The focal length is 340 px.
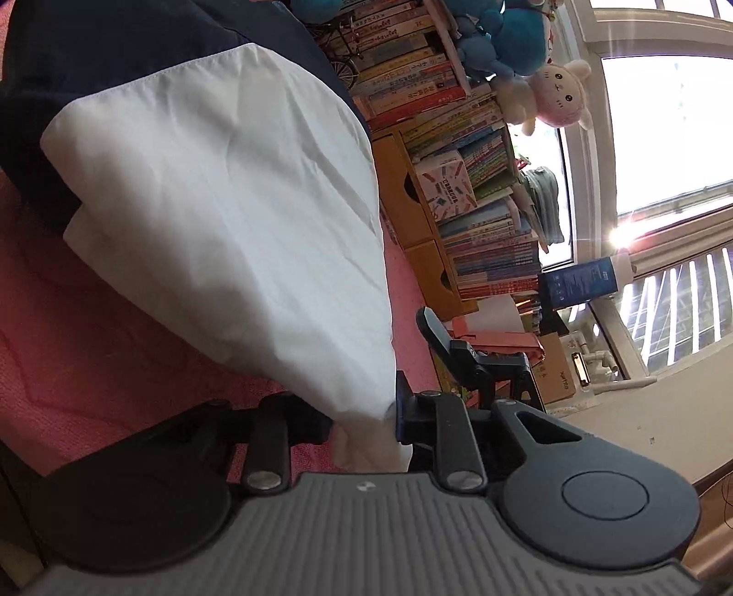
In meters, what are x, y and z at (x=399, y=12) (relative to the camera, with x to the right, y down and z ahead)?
(0.057, -0.469, 0.417)

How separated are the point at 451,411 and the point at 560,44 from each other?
0.861 meters

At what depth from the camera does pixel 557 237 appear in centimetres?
78.2

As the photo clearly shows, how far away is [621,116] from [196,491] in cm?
104.5

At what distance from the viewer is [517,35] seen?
42.1cm

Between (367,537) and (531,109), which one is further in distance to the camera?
(531,109)

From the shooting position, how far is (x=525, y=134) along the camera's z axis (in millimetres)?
602

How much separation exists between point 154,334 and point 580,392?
908 mm

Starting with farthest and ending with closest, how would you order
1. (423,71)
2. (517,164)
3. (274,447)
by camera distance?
1. (517,164)
2. (423,71)
3. (274,447)

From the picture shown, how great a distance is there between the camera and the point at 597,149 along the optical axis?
67.8cm

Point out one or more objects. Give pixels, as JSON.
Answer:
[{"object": "garment", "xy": [220, 193]}]

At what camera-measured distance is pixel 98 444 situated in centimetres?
8.0

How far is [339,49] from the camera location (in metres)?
0.462

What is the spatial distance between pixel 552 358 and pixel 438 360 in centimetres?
33.9

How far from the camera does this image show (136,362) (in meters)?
0.107

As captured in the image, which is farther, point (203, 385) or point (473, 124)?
point (473, 124)

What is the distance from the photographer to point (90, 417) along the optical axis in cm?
8.0

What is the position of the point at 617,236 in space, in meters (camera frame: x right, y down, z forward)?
(0.803, -0.194, 0.860)
